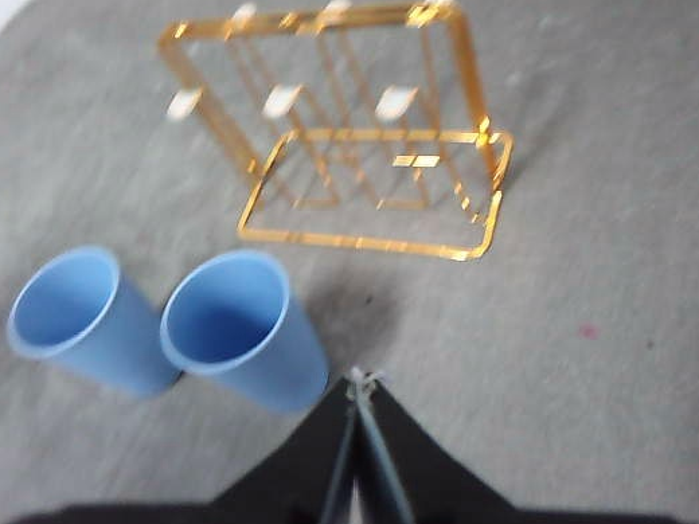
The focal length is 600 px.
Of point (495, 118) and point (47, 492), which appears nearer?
point (47, 492)

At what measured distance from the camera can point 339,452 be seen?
9.6cm

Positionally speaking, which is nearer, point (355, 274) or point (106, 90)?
point (355, 274)

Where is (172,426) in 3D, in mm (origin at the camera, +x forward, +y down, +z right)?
(455, 123, -132)

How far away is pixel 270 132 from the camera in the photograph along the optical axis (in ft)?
2.02

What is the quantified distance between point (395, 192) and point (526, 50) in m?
0.19

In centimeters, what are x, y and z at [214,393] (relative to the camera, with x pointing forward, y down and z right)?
(46.1, 10.0, -10.2)

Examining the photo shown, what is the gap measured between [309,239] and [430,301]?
0.415ft

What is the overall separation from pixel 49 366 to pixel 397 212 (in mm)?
325

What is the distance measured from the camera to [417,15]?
0.35m

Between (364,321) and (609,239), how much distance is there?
18.5cm

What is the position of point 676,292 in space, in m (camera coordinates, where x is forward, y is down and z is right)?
(0.390, 0.020, 0.213)

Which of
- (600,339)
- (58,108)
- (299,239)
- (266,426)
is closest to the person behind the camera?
(600,339)

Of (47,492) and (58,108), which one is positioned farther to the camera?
(58,108)

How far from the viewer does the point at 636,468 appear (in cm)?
34.2

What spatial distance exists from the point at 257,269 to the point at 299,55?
364 millimetres

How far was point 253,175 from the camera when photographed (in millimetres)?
564

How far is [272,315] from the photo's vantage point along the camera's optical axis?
427 mm

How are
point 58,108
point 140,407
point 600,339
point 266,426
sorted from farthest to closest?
point 58,108
point 140,407
point 266,426
point 600,339

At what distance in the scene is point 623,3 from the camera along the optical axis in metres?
0.56

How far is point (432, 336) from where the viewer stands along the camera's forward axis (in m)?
0.43

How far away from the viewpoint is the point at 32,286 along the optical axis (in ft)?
1.42

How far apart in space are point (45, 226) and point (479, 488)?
64.7 cm
